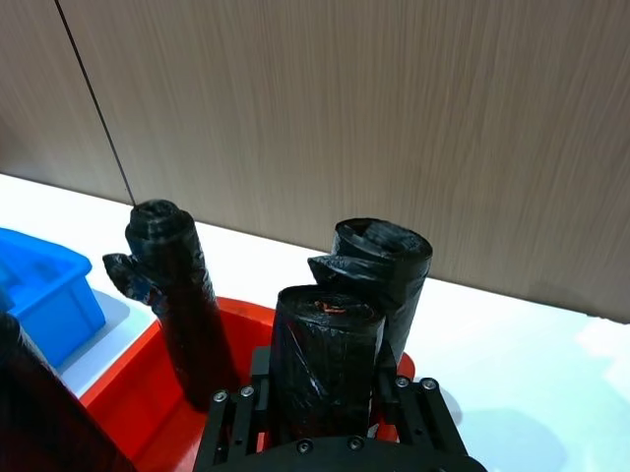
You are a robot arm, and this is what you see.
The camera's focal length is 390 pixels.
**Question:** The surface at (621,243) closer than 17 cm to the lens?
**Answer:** no

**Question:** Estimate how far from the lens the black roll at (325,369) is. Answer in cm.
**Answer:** Maybe 13.3 cm.

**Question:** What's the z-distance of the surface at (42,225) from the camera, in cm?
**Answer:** Roughly 53.3 cm.

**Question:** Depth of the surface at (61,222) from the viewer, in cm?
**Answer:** Depth: 53.6 cm.

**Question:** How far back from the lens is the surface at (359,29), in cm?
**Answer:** I'd say 30.0 cm.

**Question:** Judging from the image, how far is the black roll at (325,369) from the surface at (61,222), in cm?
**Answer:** My estimate is 54.1 cm.

